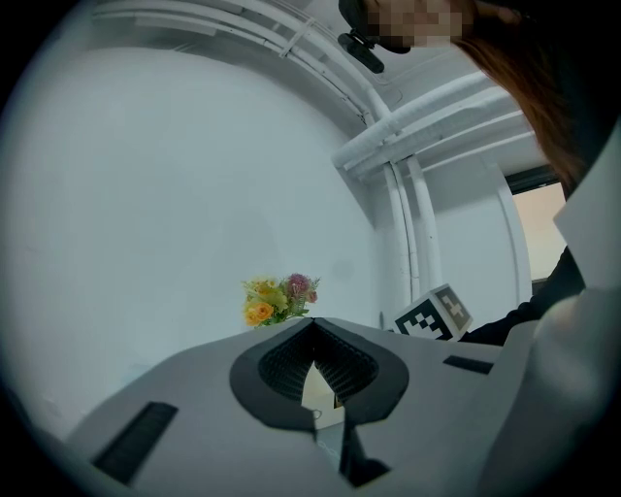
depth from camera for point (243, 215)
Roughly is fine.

Point (243, 215) appears at a camera distance of 0.58 metres.

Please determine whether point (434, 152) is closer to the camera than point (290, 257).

no

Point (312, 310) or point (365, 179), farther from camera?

Comparing how far point (312, 310) and point (365, 179) are from the camera, the farther is point (365, 179).

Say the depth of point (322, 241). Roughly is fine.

The range from the camera to point (322, 241) is 0.85 metres.

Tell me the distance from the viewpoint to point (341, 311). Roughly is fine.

From where the picture was taken, point (341, 311) is about 0.85 metres away.

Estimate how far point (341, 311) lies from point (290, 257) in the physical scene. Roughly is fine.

Point (290, 257) and point (341, 311) sit about 0.47 metres from each other.

